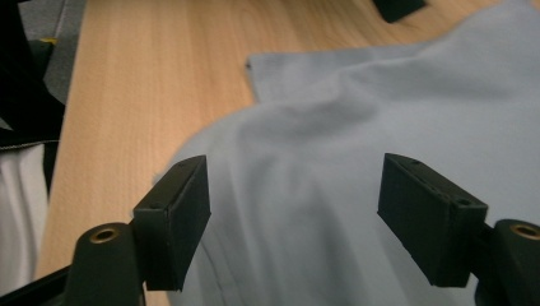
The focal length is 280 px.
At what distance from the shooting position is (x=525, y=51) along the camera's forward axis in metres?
0.201

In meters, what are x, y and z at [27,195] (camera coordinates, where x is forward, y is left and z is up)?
(0.212, 0.187, -0.032)

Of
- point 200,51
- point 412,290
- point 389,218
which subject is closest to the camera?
point 389,218

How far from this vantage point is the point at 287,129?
168mm

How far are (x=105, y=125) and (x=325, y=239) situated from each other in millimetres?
145

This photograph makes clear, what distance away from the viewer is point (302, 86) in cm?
18.6

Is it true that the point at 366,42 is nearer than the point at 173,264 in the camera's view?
No

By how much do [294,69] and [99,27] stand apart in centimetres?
16.0

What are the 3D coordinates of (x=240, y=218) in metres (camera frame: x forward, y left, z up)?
(0.140, 0.014, -0.033)

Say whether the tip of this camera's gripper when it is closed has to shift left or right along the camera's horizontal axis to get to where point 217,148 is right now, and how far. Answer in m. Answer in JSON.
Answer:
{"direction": "left", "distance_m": 0.039}

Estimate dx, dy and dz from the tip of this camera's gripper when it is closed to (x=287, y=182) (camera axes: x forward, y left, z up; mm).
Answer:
(37, -1, -7)

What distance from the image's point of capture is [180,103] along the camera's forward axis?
17.8cm

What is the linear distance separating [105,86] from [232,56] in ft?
0.293

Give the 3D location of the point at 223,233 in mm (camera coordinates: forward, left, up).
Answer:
(136, 22, -39)

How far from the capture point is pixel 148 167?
154 mm

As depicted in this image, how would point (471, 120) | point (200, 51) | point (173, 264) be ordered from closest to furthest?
point (173, 264)
point (471, 120)
point (200, 51)

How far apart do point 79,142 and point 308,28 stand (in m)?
0.179

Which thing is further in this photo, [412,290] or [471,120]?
[471,120]

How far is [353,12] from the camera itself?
0.744ft

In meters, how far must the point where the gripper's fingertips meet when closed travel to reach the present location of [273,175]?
0.041

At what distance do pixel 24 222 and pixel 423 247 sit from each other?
0.823ft

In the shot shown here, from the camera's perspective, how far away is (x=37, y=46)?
3.528 feet

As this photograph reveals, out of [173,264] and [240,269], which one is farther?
[240,269]

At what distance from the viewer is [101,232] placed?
0.064 metres

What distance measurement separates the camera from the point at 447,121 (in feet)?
0.551

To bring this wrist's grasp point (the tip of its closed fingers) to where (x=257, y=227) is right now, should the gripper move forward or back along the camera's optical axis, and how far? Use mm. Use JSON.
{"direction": "forward", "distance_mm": 25}
